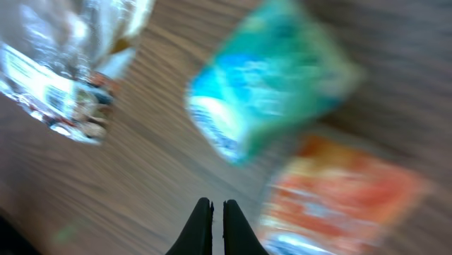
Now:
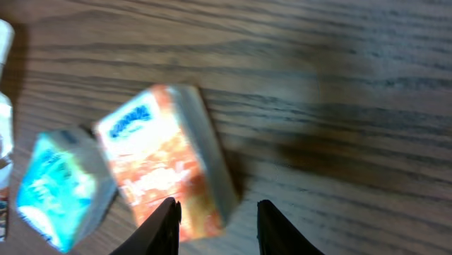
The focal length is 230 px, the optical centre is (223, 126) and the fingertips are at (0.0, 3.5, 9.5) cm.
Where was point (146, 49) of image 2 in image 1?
out of view
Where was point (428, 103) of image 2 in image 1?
out of view
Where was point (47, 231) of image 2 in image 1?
[231, 136]
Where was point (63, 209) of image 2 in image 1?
[281, 109]
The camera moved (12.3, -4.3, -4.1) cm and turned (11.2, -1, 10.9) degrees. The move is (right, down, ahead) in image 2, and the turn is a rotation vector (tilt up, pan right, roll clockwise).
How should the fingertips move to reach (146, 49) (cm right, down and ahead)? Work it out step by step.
Same point in image 1: out of view, so can't triangulate
Depth by eye ≈ 13.2 cm
Right of the camera = (x − centre x) × depth / focal length = (146 − 223) × 13.2 / 230 = -4.4 cm
Down from the camera = (y − centre y) × depth / focal length = (49 − 126) × 13.2 / 230 = -4.4 cm
Offset = (right, down, depth) − fingertips = (-4.4, -4.4, 13.2) − (0.0, 3.5, 9.5) = (-4.4, -7.9, 3.7) cm
Between the fingers? no
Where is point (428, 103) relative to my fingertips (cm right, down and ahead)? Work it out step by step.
Same point in image 1: out of view, so can't triangulate
Depth by eye ≈ 8.9 cm
Right of the camera = (x − centre x) × depth / focal length = (428 − 223) × 8.9 / 230 = 7.9 cm
Down from the camera = (y − centre y) × depth / focal length = (103 − 126) × 8.9 / 230 = -0.9 cm
Offset = (right, down, depth) − fingertips = (7.9, -0.9, 8.9) − (0.0, 3.5, 9.5) = (7.9, -4.4, -0.6) cm
Between the fingers? no
